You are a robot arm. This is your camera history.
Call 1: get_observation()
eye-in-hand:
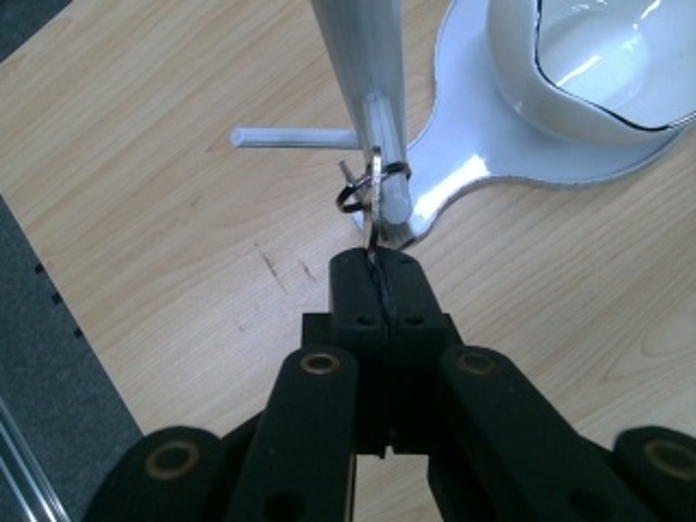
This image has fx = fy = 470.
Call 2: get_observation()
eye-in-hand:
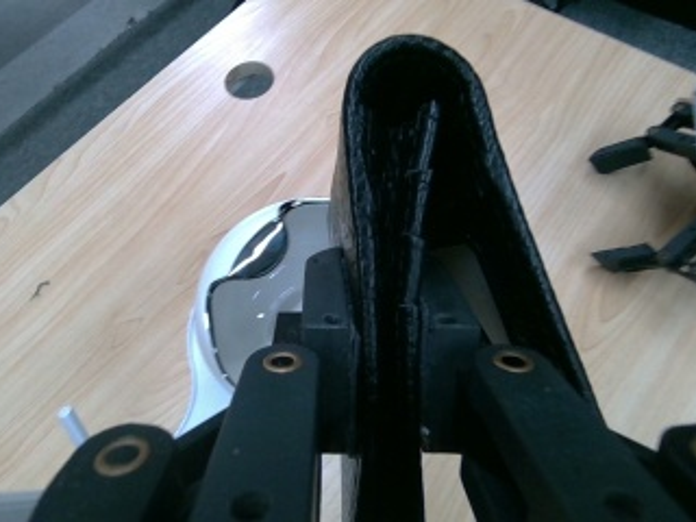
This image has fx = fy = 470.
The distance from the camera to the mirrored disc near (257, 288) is 25 cm.
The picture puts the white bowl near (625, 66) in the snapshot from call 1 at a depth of 30 cm.
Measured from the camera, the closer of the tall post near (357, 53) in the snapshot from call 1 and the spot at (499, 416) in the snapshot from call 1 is the spot at (499, 416) in the snapshot from call 1.
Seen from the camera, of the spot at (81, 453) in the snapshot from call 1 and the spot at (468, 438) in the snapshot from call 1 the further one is the spot at (81, 453) in the snapshot from call 1.
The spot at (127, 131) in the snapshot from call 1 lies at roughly 35 cm from the camera.
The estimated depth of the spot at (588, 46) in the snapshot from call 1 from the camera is 30 cm.
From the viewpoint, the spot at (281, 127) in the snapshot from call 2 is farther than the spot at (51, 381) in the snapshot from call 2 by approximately 9 cm.
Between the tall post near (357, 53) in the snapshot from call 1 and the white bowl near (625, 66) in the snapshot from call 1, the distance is 26 cm.
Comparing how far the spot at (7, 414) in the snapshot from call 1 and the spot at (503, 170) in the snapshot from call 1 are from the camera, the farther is the spot at (7, 414) in the snapshot from call 1.
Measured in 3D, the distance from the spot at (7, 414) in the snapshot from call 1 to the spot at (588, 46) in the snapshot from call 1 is 124 cm.
